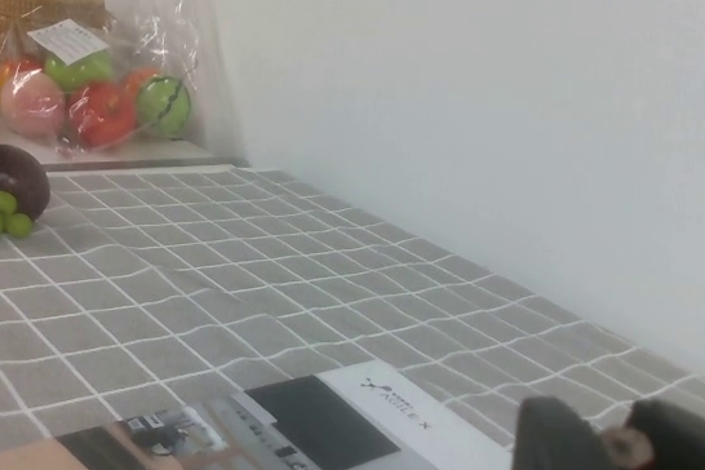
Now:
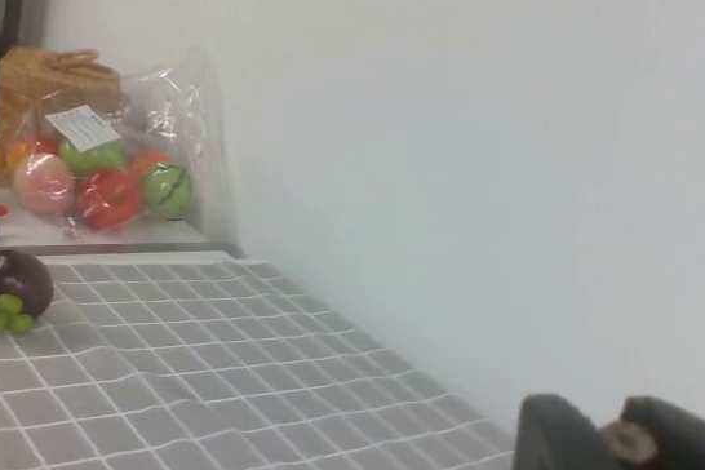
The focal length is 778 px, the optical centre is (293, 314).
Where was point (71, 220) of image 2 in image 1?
[65, 138]
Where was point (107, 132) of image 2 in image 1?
[94, 42]
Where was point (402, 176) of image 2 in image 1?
[421, 43]
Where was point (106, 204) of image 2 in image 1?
[100, 119]
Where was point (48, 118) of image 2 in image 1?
[30, 35]
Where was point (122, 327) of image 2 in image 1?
[130, 228]
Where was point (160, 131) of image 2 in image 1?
[151, 48]
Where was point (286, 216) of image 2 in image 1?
[295, 115]
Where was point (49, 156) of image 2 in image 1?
[35, 73]
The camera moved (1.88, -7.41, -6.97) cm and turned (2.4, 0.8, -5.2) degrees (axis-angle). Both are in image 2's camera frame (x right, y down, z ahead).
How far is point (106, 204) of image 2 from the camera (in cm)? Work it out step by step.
Same point in image 1: (100, 119)
Lens distortion: small
With the camera's turn undone = (100, 119) rotated by (-2.4, -0.8, 5.2) degrees = (107, 136)
Shift in y = 136 - 204 = -68 px
Pixels from centre = 136 - 314 = -178 px
Depth = (focal length * move down - pixels from centre * move ahead) / shift = (778 * (-7.41) - (-178) * (-6.97)) / (-68) = (-5764.98 - 1240.66) / (-68) = -7005.64 / (-68) = 103.0 cm
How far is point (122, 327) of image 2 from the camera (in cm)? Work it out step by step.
Same point in image 1: (130, 228)
Lens distortion: small
With the camera's turn undone = (130, 228) rotated by (-2.4, -0.8, 5.2) degrees = (126, 246)
Shift in y = 246 - 327 = -81 px
Pixels from centre = 246 - 314 = -68 px
Depth = (focal length * move down - pixels from centre * move ahead) / shift = (778 * (-7.41) - (-68) * (-6.97)) / (-81) = (-5764.98 - 473.96) / (-81) = -6238.94 / (-81) = 77.0 cm
